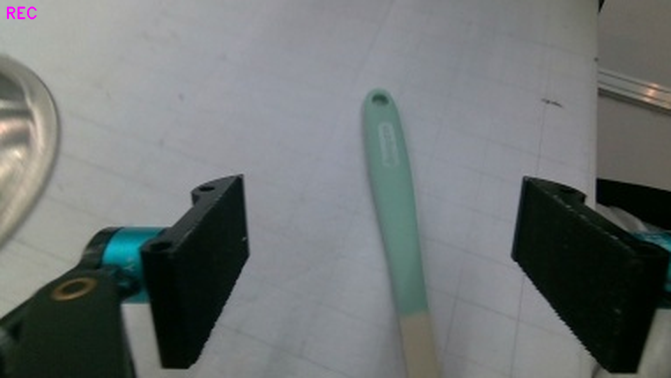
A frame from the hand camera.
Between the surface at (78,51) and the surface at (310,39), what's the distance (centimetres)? 12.3 centimetres.
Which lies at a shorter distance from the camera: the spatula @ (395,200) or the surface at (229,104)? The spatula @ (395,200).
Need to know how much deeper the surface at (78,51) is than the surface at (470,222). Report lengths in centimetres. 4.0 centimetres.
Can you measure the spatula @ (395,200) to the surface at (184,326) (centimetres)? 10.5 centimetres.
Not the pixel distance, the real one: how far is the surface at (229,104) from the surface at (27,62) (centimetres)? 11.0 centimetres.
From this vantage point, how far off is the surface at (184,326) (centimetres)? 7.1 centimetres.
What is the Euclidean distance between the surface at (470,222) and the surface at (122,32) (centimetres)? 20.8 centimetres.
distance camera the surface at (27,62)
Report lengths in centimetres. 19.8 centimetres.
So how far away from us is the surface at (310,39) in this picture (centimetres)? 21.2 centimetres.
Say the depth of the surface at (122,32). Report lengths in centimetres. 21.0 centimetres.
